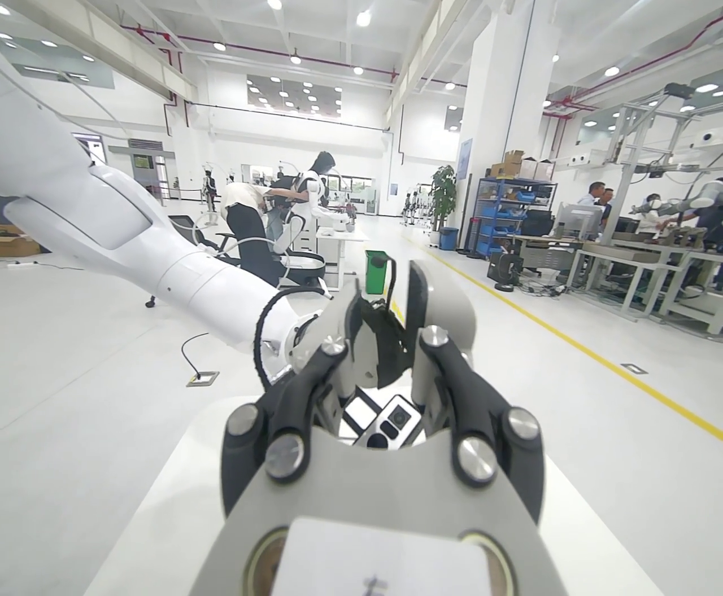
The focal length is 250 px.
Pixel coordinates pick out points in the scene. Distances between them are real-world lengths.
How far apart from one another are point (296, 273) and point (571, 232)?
12.577 feet

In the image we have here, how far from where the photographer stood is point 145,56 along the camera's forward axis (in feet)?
16.76

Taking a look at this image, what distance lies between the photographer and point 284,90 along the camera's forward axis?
21.418 feet

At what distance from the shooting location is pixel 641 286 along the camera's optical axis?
9.958 ft

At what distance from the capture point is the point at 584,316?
2824mm

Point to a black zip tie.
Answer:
(392, 286)

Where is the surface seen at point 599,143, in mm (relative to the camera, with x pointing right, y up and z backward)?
(4730, 2965, -5522)

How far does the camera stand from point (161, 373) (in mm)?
1450

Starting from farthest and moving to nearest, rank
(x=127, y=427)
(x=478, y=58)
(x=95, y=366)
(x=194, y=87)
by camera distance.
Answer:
(x=194, y=87) → (x=478, y=58) → (x=95, y=366) → (x=127, y=427)

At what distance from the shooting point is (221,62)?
6.09 meters

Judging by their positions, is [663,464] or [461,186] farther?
[461,186]

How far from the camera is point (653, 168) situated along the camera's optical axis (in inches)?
126.65

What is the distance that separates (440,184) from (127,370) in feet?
17.85

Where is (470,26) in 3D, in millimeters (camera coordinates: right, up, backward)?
(1746, 5041, -5024)

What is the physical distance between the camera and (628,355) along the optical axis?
2112 millimetres

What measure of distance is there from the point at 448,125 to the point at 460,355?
823.1 cm

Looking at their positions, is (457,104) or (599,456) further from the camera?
(457,104)

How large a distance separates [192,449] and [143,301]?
8.587ft
